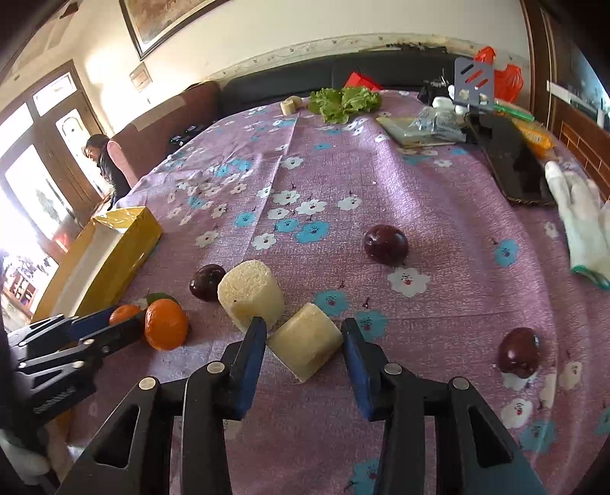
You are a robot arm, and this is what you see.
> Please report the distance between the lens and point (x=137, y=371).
Close to 13.8 cm.
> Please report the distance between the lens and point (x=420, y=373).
Close to 10.1 cm.
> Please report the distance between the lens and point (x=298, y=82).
Close to 108.7 cm.
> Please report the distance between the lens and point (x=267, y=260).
Close to 17.7 cm.
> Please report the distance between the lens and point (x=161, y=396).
Close to 6.1 cm.
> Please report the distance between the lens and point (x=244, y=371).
Close to 7.7 cm.
